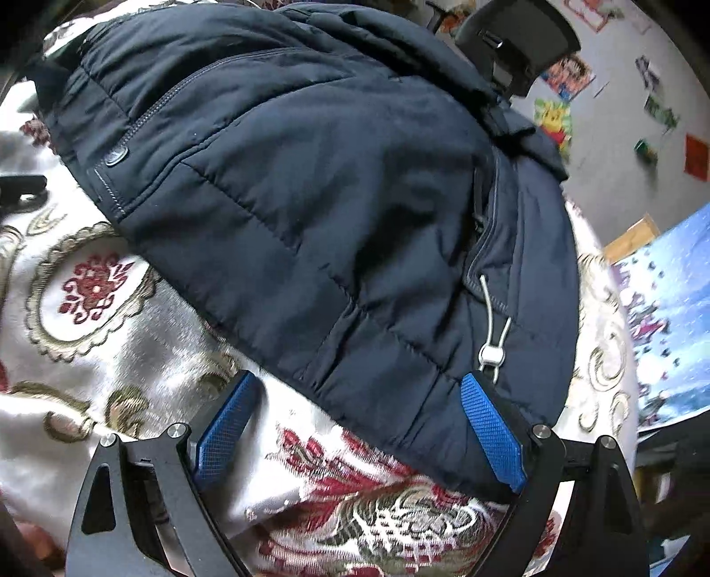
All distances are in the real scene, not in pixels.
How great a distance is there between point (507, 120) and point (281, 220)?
0.25 metres

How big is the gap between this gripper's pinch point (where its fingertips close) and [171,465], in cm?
9.4

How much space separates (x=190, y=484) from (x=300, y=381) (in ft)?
0.20

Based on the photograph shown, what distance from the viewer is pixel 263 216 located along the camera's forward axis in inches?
4.20

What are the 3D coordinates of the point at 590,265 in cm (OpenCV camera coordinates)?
(24.6, -3.6, 20.7)

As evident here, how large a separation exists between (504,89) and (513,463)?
126.5 centimetres

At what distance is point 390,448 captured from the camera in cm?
10.3

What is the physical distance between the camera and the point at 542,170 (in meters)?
0.21

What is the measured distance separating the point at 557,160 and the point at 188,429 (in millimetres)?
407

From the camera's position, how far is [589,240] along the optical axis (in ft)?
0.74

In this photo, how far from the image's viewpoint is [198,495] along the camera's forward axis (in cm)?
4.5

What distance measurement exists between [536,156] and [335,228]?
0.25m

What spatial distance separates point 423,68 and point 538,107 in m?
1.84

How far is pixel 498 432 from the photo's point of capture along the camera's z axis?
79 mm

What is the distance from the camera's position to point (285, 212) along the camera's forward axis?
109 mm

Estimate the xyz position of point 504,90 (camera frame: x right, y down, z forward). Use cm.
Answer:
(60.3, -85.8, 74.7)

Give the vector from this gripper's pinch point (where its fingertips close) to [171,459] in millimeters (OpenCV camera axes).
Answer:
(-54, 9, -75)

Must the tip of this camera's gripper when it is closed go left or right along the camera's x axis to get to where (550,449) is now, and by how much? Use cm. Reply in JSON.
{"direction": "right", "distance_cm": 5.9}

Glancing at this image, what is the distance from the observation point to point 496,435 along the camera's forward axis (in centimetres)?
7.9

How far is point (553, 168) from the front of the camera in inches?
8.86

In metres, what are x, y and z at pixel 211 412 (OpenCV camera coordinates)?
(-0.051, 0.039, 0.079)
